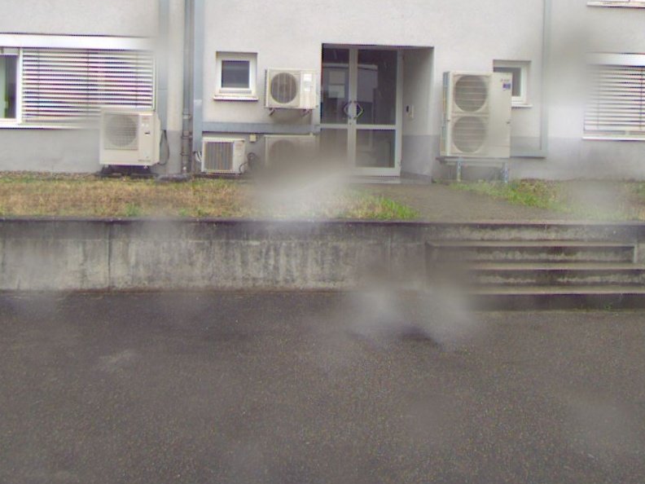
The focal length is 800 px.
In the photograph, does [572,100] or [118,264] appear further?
[572,100]

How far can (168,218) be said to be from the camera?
7.46 metres

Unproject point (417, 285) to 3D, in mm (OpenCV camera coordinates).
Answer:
(897, 392, 7972)

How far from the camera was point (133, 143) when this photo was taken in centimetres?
1213

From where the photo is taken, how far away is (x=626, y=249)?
8186 millimetres

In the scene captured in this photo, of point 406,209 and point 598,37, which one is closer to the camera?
point 406,209

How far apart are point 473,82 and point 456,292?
6571mm

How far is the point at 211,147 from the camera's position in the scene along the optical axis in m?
12.5

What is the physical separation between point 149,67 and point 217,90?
117 centimetres

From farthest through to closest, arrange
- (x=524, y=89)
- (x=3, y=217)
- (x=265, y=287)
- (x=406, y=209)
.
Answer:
1. (x=524, y=89)
2. (x=406, y=209)
3. (x=265, y=287)
4. (x=3, y=217)

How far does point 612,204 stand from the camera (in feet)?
29.1

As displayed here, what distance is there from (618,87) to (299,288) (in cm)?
892

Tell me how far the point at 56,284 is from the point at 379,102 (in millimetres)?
10344

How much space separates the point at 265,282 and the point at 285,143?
5309 mm

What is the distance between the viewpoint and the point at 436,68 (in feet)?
44.1

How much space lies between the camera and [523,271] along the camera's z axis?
7.68 metres

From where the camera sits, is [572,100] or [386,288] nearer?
[386,288]

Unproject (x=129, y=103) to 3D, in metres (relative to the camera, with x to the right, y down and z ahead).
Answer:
(-2.99, -2.03, 12.03)

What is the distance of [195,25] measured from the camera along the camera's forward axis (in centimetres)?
1246

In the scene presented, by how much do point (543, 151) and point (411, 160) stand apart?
2219mm

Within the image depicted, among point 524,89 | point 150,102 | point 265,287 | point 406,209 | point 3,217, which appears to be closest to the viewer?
point 3,217

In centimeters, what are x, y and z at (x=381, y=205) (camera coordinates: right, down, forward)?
(58, -36, 821)

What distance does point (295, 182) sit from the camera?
34.8 ft
